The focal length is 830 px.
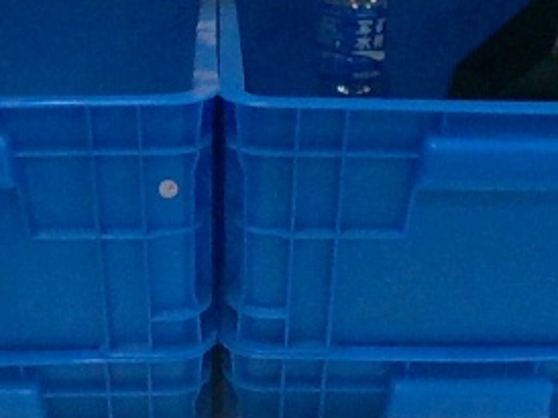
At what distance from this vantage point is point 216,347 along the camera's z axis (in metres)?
0.522

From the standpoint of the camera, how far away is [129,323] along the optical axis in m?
0.479

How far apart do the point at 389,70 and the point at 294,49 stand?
9.9cm

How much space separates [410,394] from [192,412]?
13.7 cm

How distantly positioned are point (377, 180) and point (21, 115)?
7.50 inches

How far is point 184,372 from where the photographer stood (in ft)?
1.631

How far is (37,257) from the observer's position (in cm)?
45.7

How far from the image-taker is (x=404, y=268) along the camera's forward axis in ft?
1.599

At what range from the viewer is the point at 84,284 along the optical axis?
46.6cm

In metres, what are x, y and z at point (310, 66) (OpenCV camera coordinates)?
(0.029, -0.133, 0.811)

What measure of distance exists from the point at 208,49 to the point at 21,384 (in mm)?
241

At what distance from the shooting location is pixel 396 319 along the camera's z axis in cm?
50.2

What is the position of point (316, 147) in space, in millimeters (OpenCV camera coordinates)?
(20, -32, 452)

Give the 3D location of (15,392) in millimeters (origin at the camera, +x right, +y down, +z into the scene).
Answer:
(-158, 110, 479)

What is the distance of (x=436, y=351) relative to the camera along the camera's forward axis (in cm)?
50.8

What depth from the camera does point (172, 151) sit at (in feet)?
1.443

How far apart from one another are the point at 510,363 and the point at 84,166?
28.5 cm

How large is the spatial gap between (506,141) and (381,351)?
145 mm
